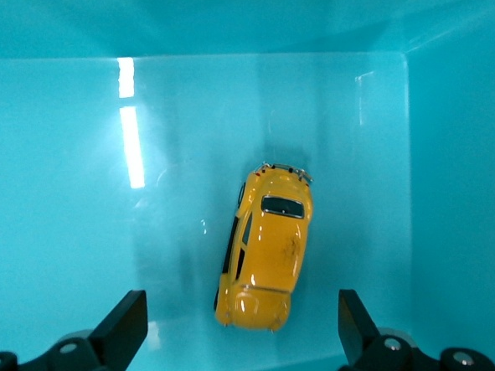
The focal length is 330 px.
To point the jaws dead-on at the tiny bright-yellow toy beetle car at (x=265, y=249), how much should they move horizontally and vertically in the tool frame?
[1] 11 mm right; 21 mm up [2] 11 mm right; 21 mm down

[1]

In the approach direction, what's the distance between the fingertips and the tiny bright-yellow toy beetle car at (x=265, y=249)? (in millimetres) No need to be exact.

11 mm

